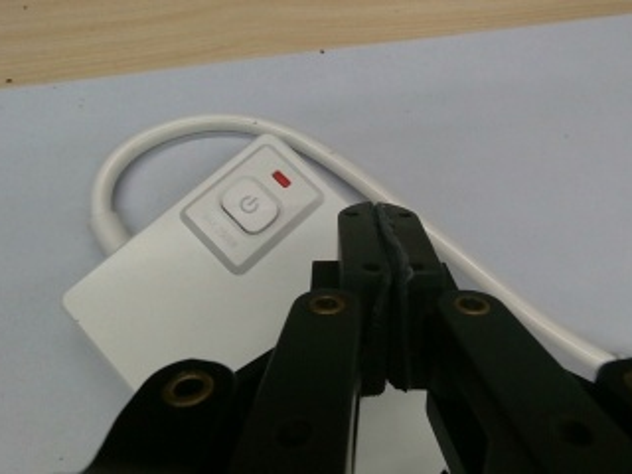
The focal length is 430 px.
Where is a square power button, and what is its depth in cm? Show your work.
Pixel: (245, 208)
Endpoints: (231, 185), (270, 224)
Apparent size = sqrt((270 - 231)^2 + (224 - 185)^2) = 55 px
True size ≈ 1.8 cm
Distance = focal length * true size / apparent size = 430 * 1.8 / 55 = 14.1 cm
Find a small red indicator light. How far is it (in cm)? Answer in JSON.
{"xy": [285, 178], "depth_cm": 14.0}
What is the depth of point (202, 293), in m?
0.13
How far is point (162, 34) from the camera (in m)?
0.21
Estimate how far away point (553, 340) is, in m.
0.14
